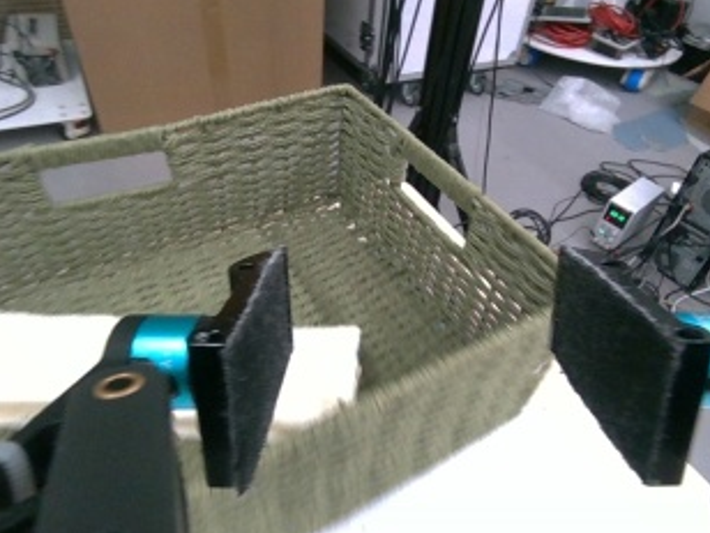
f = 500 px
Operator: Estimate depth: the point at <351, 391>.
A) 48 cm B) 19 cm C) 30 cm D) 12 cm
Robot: C
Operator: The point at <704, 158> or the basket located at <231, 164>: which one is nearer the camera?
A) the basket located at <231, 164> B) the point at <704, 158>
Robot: A
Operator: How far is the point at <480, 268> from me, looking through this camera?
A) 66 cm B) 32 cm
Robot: B
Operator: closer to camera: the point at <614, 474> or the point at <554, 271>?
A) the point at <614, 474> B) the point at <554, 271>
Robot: B
